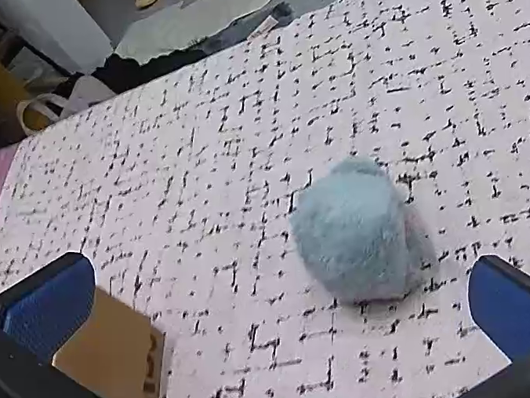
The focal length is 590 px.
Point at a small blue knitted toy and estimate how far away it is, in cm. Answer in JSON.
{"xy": [356, 239], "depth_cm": 33.6}
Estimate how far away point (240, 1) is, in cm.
185.8
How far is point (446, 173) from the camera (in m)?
0.42
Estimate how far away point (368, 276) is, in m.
0.34
